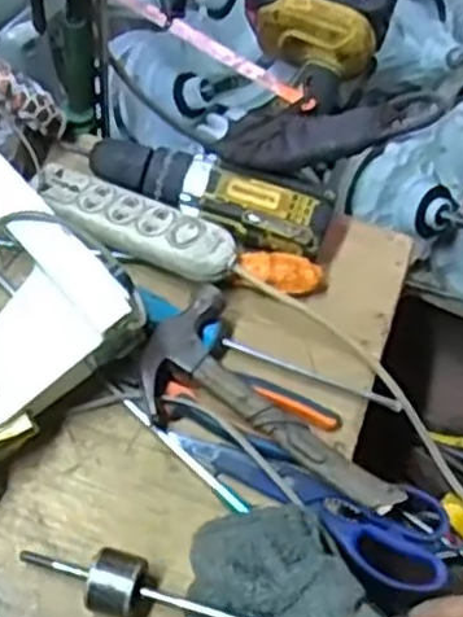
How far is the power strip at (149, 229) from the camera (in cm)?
66.1
